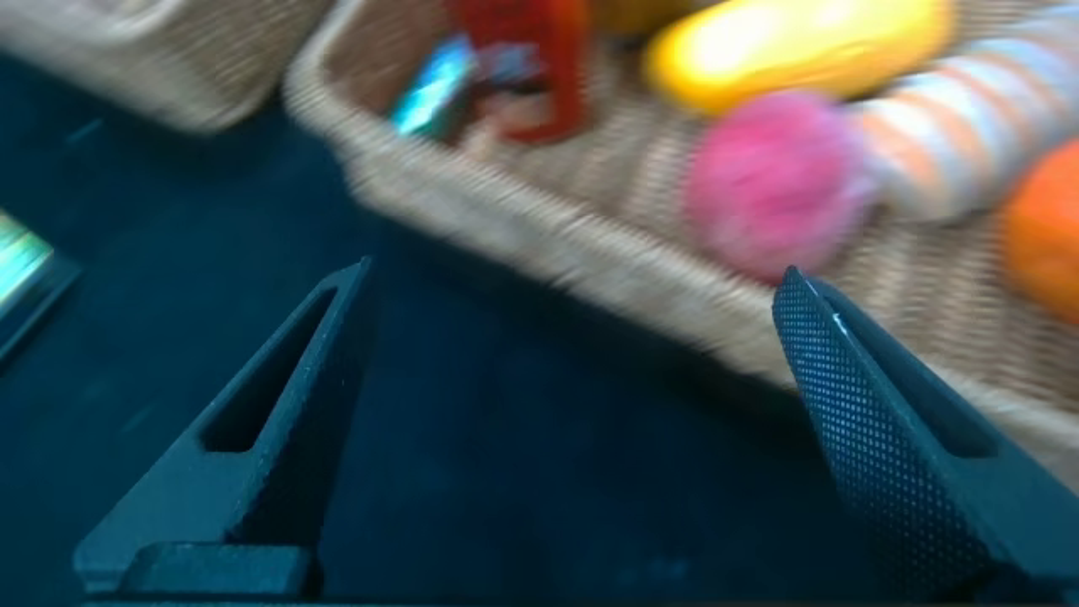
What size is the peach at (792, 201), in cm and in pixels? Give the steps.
Physical size ≈ 6.5 cm
Edges: (729, 114), (831, 254)
Size in the image = √((831 - 729)² + (254 - 114)²) = 173 px
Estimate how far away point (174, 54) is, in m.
0.26
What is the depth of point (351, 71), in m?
0.24
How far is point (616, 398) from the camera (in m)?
0.24
